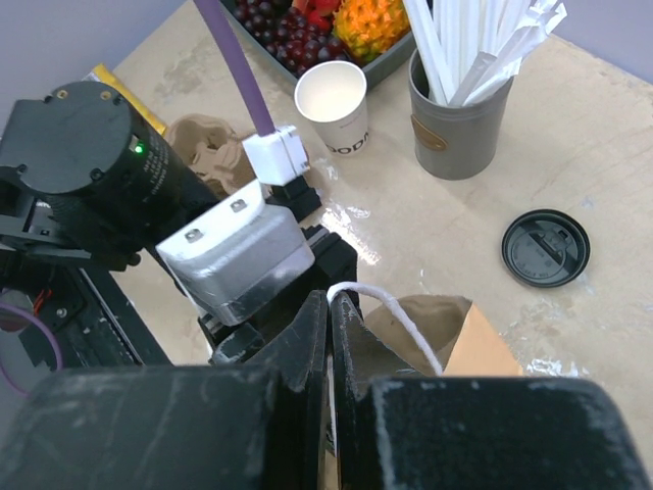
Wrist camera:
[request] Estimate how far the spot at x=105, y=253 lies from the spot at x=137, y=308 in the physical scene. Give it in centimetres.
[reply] 38.3cm
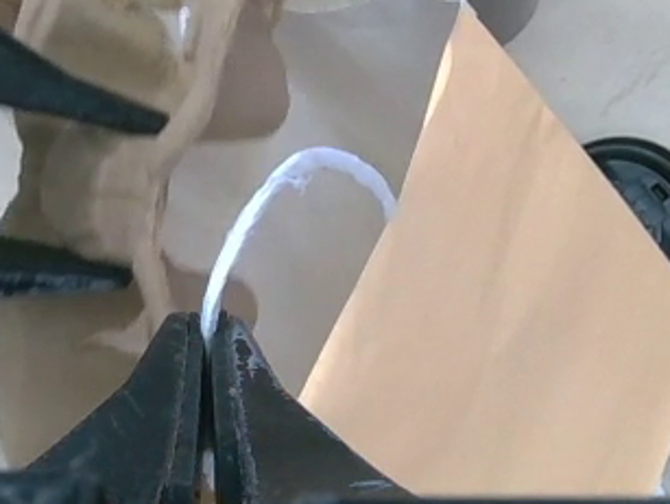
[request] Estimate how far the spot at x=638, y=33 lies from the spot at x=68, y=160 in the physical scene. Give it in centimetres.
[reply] 42.4cm
